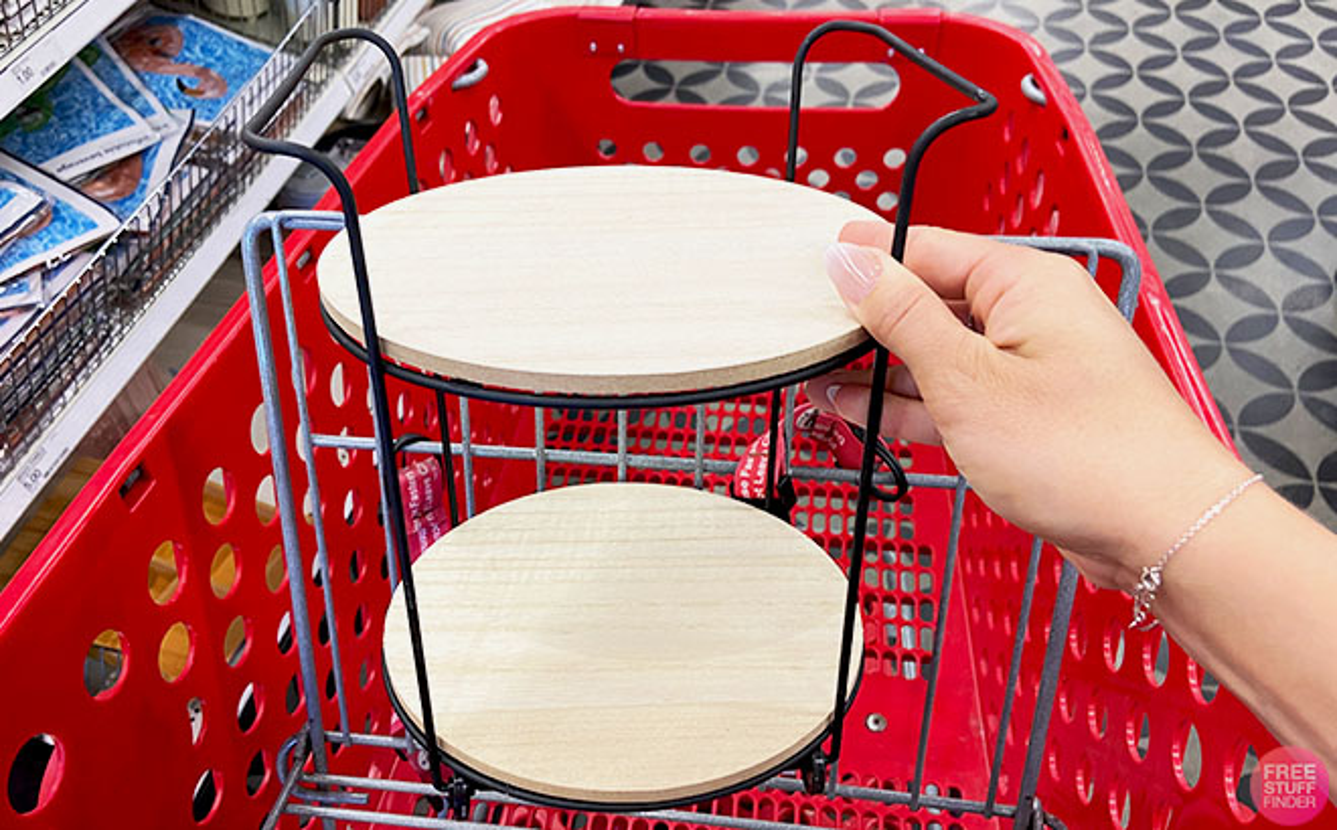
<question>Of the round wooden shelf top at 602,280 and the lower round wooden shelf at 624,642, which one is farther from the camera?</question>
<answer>lower round wooden shelf</answer>
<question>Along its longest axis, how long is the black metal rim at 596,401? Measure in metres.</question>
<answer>0.23</answer>
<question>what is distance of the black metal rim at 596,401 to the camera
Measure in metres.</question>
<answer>0.75</answer>
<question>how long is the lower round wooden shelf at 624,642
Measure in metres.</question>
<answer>0.26</answer>
